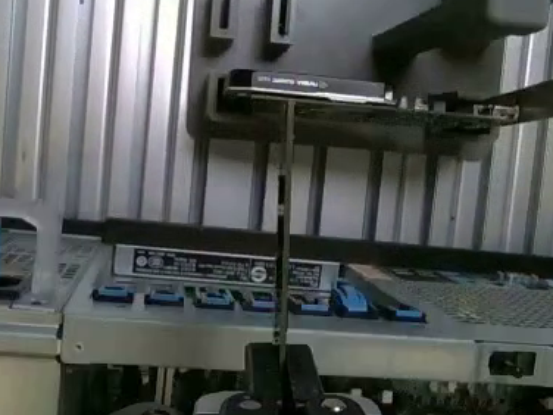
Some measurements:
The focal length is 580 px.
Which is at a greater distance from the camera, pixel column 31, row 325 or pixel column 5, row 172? Pixel column 5, row 172.
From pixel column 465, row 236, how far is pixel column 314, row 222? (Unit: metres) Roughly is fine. Approximately 0.11m.
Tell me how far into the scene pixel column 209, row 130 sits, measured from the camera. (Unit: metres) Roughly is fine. Approximately 0.36m.
